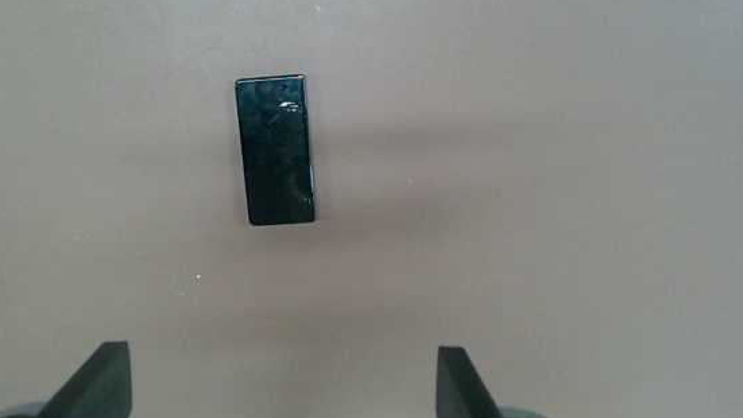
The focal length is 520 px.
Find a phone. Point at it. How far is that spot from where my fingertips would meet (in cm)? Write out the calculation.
Where the fingertips would meet: at (288, 357), depth ≈ 16.4 cm
Phone: at (270, 101), depth ≈ 54.3 cm
Ahead = object depth − fingertip depth = 54.3 − 16.4 = 37.9 cm
Right of the fingertips ≈ -4.4 cm
Down from the fingertips ≈ -12.8 cm
Straight-line distance = √(ahead² + right² + down²) = √(37.9² + (-4.4)² + (-12.8)²) = 40.2 cm
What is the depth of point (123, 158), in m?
0.554
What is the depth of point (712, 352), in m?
0.608
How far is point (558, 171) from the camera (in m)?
0.562
